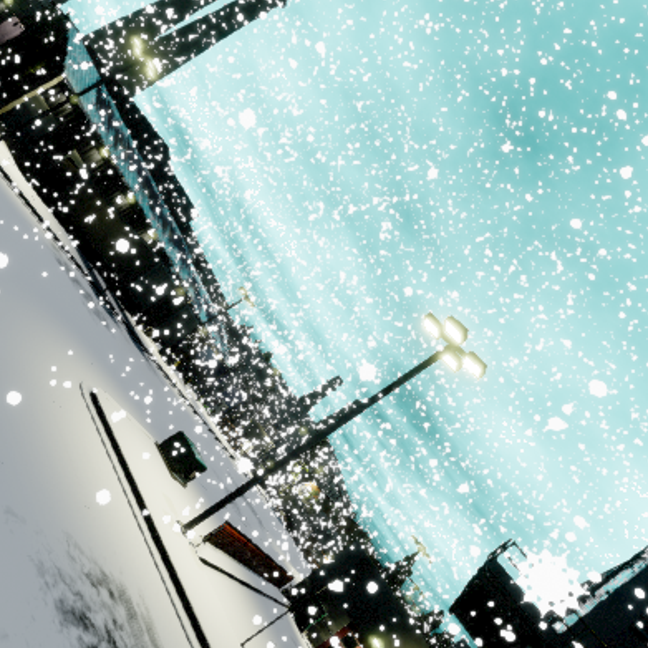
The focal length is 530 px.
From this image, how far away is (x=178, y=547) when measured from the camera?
1329cm

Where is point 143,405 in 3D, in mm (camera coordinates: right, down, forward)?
(-8407, 3722, 23377)

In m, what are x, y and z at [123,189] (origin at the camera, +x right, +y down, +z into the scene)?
(-17.71, -11.72, 44.26)

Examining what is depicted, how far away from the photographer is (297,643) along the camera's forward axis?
23584 mm

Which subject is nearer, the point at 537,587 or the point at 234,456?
the point at 537,587

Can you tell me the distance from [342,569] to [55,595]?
25.0 m

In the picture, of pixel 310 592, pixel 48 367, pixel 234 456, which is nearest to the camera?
pixel 48 367

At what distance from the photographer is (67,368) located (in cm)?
1441

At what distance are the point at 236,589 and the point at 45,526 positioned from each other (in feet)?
39.3

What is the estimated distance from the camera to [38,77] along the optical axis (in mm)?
34451

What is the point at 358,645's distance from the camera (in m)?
27.7

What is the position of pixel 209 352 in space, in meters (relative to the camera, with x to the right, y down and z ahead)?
(-17.18, 4.10, 75.77)

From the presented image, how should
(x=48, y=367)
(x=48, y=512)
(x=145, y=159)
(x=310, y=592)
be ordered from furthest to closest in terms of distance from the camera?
(x=145, y=159) → (x=310, y=592) → (x=48, y=367) → (x=48, y=512)

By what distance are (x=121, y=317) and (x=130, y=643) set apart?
97.5ft

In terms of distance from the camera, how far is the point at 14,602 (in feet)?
19.1

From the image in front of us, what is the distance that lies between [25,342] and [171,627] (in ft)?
24.0

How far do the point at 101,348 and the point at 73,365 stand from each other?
6.74 m

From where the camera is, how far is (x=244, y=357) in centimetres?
7216

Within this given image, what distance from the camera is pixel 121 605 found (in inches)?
340

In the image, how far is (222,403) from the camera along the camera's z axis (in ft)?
247

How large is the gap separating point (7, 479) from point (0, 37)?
41056 millimetres

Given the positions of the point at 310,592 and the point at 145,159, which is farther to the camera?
the point at 145,159

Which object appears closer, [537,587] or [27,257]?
[537,587]
